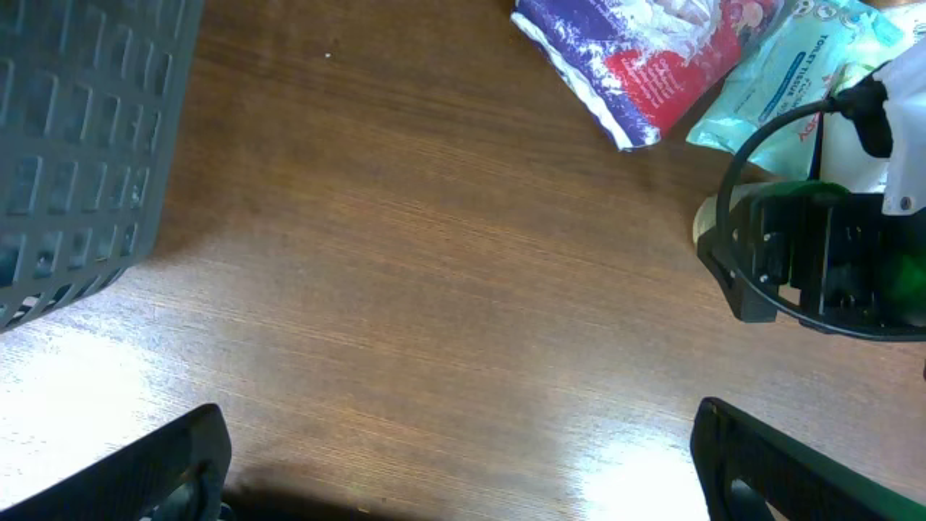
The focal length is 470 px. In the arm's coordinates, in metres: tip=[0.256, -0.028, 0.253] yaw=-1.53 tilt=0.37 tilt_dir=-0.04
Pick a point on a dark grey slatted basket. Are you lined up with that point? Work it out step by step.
Dark grey slatted basket: pixel (94, 52)
Where the gripper would land: (451, 276)
Offset right in the picture ≈ -0.178 m
Offset up in the picture ≈ 0.122 m
Picture right, in the arm's axes = (cos(yaw), sin(yaw)) = (cos(-1.53), sin(-1.53)) = (0.041, -0.999)
Picture up, in the arm's axes = (-sin(yaw), cos(yaw)) = (0.999, 0.041)
Move = offset right × picture right + offset up × picture up = -0.178 × (0.041, -0.999) + 0.122 × (0.999, 0.041) = (0.115, 0.183) m
New position = tip + move = (0.256, -0.028) + (0.115, 0.183) = (0.371, 0.155) m
Distance to move = √(0.115² + 0.183²) = 0.216 m
Lined up (within 0.02 m)? 0.216 ≥ 0.02, so no
